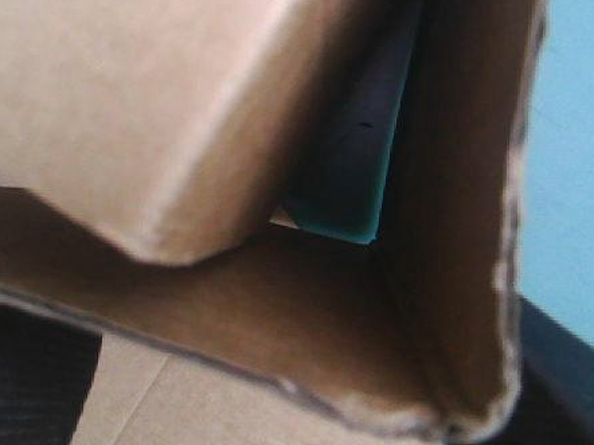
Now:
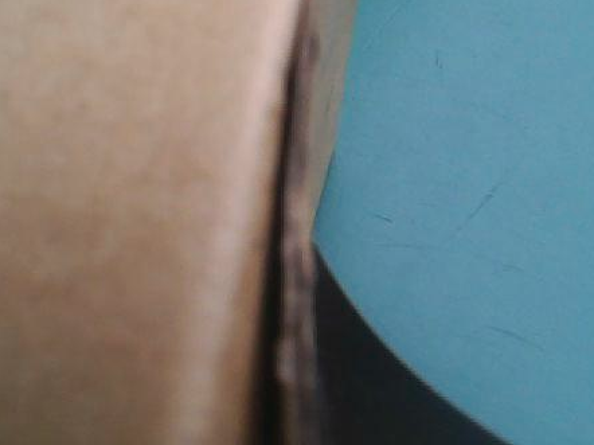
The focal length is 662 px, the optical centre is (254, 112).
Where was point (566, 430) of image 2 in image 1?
[548, 200]
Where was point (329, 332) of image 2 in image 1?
on the gripper
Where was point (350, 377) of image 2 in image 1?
on the gripper
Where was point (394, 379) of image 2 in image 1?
on the gripper
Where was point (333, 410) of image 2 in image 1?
on the gripper
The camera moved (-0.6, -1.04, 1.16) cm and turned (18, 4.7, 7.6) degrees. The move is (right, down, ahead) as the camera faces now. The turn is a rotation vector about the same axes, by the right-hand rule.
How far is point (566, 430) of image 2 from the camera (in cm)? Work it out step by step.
Same point in image 1: (548, 200)
Lens distortion: small
Corrected for the turn = (548, 200) rotated by (-18, -4.7, -7.6) degrees = (531, 381)
Parallax in y = 381 - 430 = -49 px
Pixels from centre = 381 - 112 = 269 px
Depth = (focal length * move down - pixels from centre * move ahead) / parallax = (662 * (-1.04) - 269 * 1.16) / (-49) = (-688.48 - 312.04) / (-49) = -1000.52 / (-49) = 20.4 cm
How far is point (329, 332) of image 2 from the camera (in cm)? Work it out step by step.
Same point in image 1: it moves with the camera, so can't triangulate
Estimated depth ≈ 8.6 cm
